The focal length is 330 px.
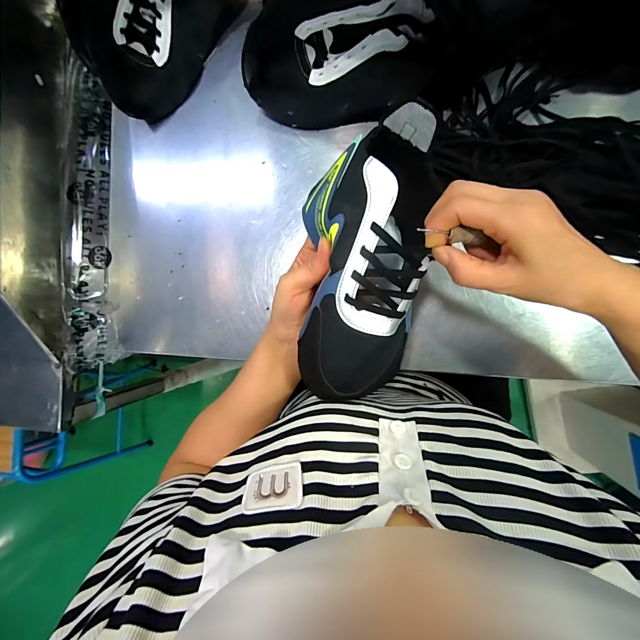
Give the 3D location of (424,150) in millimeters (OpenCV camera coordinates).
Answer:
(91, -148, 286)

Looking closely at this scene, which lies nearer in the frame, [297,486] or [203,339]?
[297,486]

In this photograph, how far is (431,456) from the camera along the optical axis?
228 millimetres

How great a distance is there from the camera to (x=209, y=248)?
46.1 cm

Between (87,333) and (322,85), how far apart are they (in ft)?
1.619

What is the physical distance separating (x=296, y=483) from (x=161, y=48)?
22.70 inches

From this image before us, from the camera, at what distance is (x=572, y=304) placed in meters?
0.223

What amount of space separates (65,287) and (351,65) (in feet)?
1.647

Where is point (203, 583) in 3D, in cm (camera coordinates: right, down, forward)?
(-6.4, 14.5, 17.9)

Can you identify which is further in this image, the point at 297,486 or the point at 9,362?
the point at 9,362

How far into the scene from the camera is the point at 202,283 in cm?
46.6

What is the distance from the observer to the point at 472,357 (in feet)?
1.348

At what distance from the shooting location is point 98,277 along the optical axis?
1.630 ft

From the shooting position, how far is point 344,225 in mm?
253

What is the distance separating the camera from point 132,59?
17.40 inches

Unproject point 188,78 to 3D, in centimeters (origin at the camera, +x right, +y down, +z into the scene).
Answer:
(-18.8, -34.5, 46.6)

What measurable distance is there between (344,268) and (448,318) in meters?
0.212

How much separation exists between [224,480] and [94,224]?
44.7 centimetres

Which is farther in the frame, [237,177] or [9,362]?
[9,362]

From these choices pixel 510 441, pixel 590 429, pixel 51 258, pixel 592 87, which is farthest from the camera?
pixel 590 429

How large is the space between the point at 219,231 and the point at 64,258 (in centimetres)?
24.1

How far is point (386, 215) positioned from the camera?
0.247m

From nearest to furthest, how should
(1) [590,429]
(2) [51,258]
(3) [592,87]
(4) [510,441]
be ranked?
1. (4) [510,441]
2. (3) [592,87]
3. (2) [51,258]
4. (1) [590,429]
